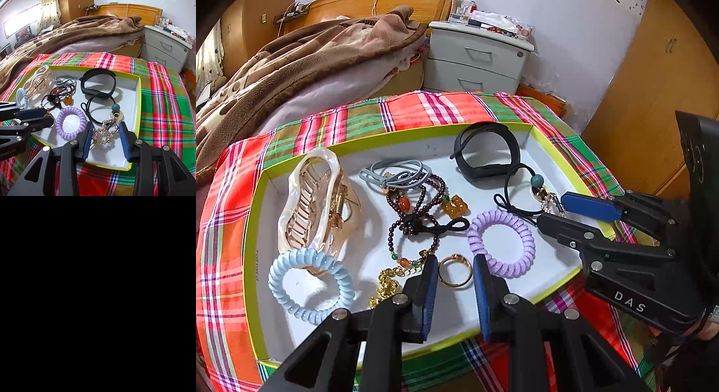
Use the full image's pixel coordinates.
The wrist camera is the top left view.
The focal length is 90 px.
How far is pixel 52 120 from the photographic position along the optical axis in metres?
0.128

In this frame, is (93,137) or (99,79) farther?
(99,79)

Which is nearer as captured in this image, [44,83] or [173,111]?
[173,111]

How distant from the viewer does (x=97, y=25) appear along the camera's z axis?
0.759m

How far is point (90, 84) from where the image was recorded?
0.187 meters

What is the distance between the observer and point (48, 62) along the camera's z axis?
27.0 centimetres

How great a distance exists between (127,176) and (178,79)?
275 millimetres

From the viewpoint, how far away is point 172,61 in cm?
48.8

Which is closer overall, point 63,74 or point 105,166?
point 105,166

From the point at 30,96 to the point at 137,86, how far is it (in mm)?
215

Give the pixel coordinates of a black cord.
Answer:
(98,108)

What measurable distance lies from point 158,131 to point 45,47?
598 mm

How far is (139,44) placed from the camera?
25.49 inches

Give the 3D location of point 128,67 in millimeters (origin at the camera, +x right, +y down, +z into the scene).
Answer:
(74, -75, 211)

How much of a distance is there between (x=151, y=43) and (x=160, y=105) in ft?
2.208

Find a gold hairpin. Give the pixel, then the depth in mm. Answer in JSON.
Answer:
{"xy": [106, 133], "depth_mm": 121}

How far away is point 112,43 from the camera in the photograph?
51.5 centimetres

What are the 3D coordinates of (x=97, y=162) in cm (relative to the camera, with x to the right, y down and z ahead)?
(-0.2, 8.5, 10.2)

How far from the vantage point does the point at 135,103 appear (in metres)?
0.144
